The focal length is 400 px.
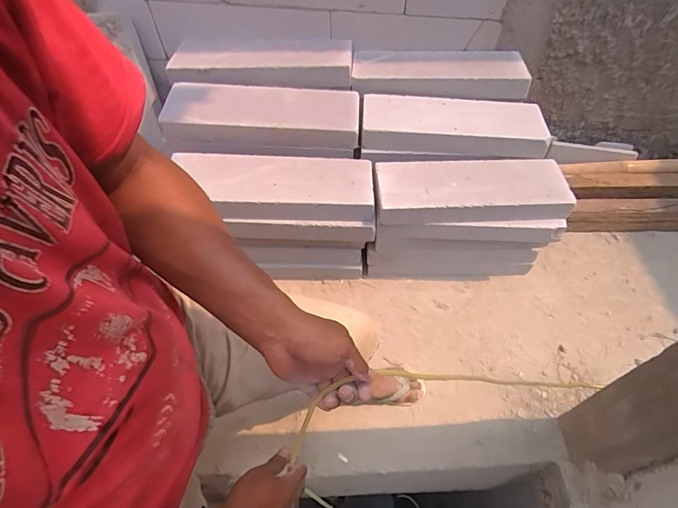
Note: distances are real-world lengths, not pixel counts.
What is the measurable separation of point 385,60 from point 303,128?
0.437 meters

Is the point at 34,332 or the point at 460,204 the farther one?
the point at 460,204

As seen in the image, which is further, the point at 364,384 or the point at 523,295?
the point at 523,295

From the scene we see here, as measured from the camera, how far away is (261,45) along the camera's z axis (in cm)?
149.9

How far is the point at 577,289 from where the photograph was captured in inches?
53.91

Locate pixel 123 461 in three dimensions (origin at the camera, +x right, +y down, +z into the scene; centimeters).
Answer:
(-17.2, 16.9, 34.0)

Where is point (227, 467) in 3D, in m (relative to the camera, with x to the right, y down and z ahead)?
(-0.287, 0.563, 1.076)

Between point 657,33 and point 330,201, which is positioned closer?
point 330,201

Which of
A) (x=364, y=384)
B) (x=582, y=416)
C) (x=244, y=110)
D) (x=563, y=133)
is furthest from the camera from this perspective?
(x=563, y=133)

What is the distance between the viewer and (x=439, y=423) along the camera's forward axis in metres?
1.119

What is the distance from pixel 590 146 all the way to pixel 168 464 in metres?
1.832

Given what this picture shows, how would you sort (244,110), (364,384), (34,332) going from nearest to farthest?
(34,332), (364,384), (244,110)

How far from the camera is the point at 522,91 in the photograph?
4.230ft

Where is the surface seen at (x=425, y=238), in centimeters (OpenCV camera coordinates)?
(28.0, -4.8, 123.2)

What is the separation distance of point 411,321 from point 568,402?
530 mm

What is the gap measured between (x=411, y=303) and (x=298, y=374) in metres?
0.935

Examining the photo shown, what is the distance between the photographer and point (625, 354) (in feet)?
4.035

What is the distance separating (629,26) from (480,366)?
133.9 cm

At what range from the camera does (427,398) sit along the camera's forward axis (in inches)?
45.53

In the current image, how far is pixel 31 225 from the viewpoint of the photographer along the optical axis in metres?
0.258

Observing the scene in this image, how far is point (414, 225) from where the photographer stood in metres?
1.169

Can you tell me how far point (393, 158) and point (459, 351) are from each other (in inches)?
25.64

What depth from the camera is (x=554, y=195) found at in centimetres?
114.2
